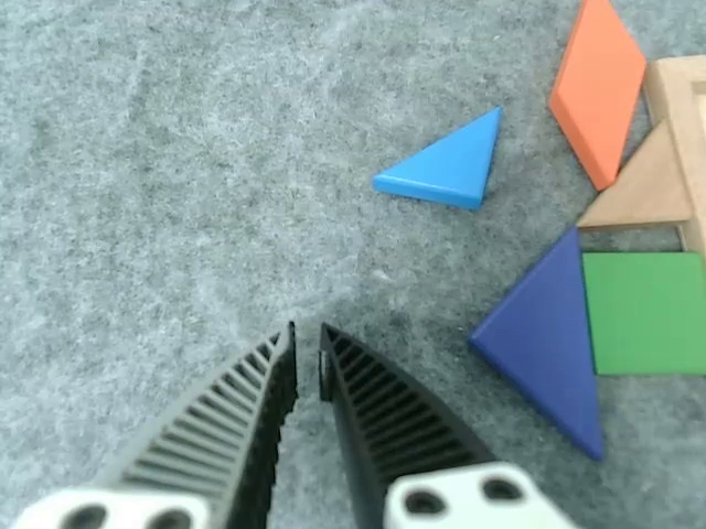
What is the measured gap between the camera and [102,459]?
15.4 cm

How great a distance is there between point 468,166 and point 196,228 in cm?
9.1

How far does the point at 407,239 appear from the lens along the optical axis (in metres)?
0.17

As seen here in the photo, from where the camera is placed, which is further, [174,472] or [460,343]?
[460,343]

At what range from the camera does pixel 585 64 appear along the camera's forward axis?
0.553 feet

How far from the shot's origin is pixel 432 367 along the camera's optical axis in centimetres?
15.8

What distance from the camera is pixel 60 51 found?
17.9 cm

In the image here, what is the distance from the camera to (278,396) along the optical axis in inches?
4.35

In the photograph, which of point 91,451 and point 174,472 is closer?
point 174,472

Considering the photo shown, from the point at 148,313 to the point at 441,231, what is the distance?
9.9cm

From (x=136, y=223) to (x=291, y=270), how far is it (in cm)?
5.4

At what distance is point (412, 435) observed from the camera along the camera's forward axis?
88 millimetres

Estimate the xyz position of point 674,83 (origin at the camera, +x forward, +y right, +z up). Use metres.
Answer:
(0.158, 0.105, 0.055)

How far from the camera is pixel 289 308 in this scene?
162mm

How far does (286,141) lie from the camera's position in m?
0.17

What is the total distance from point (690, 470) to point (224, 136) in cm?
18.2

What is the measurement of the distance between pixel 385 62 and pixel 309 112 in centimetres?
3.3

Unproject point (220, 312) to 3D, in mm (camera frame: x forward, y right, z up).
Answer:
(162, -39, -18)

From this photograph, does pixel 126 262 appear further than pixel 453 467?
Yes

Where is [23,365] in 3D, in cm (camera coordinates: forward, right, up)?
(15.9, -10.0, -3.4)

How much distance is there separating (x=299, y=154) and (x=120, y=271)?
0.07m
